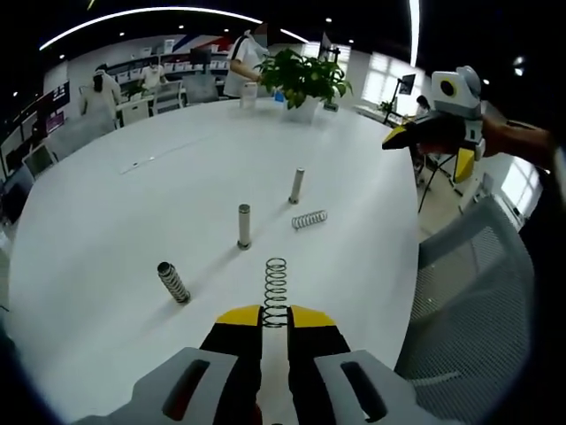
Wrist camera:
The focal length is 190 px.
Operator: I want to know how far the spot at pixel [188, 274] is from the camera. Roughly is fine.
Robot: The depth of the spot at pixel [188, 274] is 181mm.
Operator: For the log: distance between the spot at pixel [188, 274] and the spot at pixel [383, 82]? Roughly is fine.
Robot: The real-world distance between the spot at pixel [188, 274] and the spot at pixel [383, 82] is approximately 5861mm.
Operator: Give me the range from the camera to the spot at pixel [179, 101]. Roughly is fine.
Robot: The spot at pixel [179, 101] has a depth from the camera of 2163mm.
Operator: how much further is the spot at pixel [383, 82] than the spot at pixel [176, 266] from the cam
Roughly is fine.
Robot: The difference in camera distance, the spot at pixel [383, 82] minus the spot at pixel [176, 266], is 3284mm.
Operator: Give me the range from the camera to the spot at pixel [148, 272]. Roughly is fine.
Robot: The spot at pixel [148, 272] appears at a camera distance of 170mm.
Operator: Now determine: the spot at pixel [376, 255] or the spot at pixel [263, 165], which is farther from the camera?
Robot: Of the spot at pixel [376, 255] and the spot at pixel [263, 165], the one with the larger depth is the spot at pixel [263, 165].
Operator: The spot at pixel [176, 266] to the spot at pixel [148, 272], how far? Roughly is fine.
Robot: The distance of the spot at pixel [176, 266] from the spot at pixel [148, 272] is about 37mm.
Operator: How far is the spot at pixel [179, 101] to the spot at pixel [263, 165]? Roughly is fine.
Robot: A string stretched from the spot at pixel [179, 101] to the spot at pixel [263, 165] would measure 2916mm.
